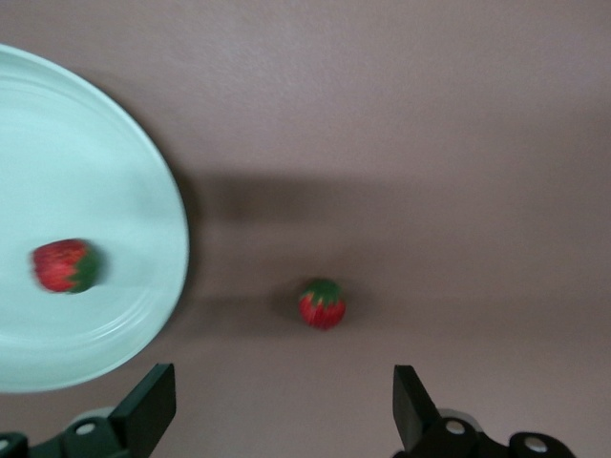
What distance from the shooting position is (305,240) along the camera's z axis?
9.82 inches

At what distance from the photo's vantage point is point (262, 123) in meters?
0.226

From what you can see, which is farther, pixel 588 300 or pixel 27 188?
pixel 588 300

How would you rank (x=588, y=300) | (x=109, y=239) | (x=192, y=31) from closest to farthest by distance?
(x=192, y=31) < (x=109, y=239) < (x=588, y=300)

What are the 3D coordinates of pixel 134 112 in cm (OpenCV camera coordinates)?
(-10.2, -7.1, 21.5)

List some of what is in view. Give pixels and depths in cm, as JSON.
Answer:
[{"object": "plate", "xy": [115, 210], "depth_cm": 22.5}]

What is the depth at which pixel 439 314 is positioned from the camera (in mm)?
278

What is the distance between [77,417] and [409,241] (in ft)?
0.882

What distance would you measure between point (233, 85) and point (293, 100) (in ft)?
0.120

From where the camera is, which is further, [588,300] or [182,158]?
[588,300]

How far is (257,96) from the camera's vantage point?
0.221m

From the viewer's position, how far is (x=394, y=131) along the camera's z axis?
9.31 inches

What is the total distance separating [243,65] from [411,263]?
171mm

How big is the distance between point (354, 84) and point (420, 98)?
0.044 m

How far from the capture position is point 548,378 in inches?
12.11

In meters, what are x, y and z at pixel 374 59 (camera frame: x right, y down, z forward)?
(0.040, -0.105, 0.223)

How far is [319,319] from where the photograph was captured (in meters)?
0.240

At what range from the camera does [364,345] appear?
277 mm
